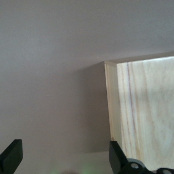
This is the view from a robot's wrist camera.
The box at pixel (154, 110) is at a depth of forty-one centimetres.
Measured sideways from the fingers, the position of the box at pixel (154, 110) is twenty-three centimetres to the right.
